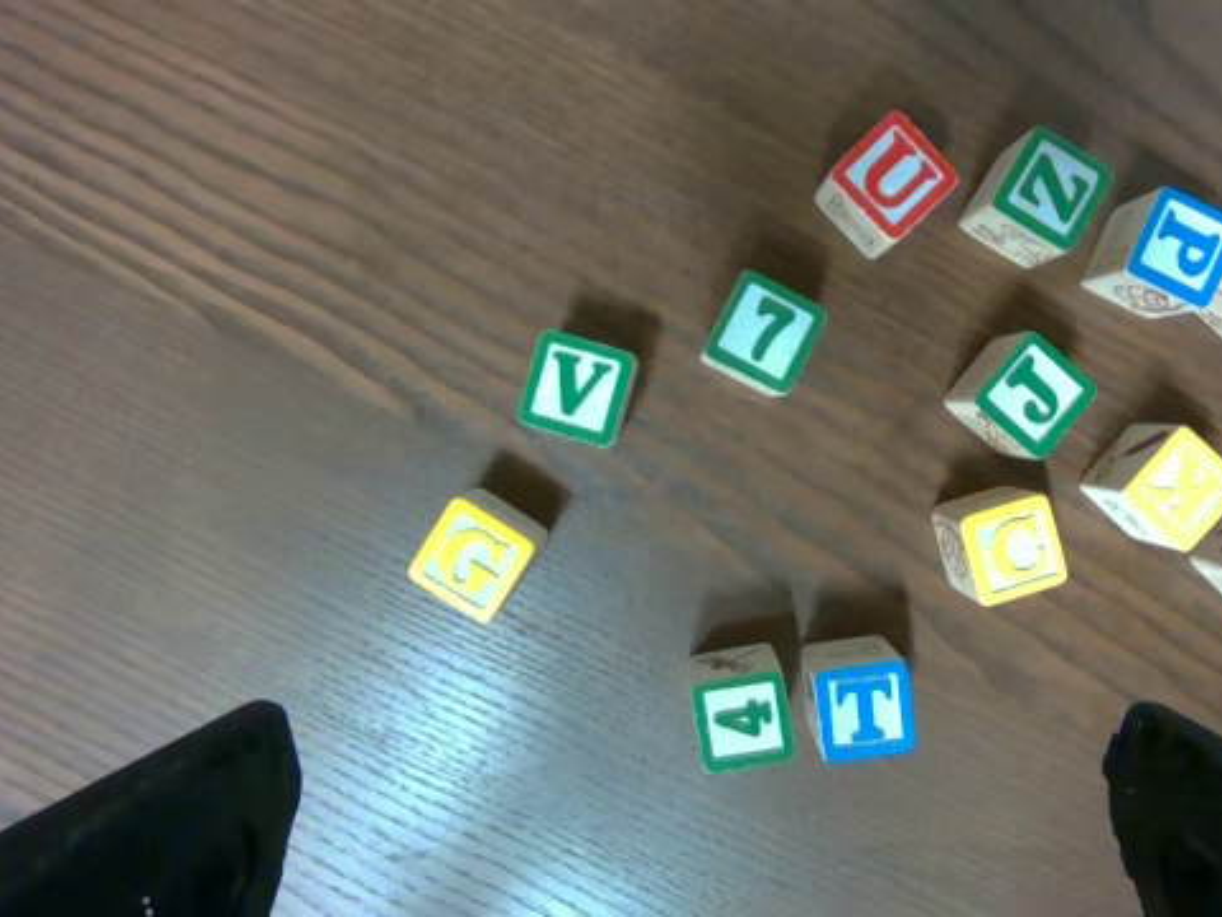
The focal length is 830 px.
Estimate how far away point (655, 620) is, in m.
0.290
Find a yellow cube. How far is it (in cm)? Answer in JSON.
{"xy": [482, 543], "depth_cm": 25.6}
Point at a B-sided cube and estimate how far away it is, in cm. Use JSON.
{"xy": [1022, 396], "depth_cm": 25.9}
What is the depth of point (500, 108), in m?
0.279
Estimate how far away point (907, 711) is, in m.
0.264
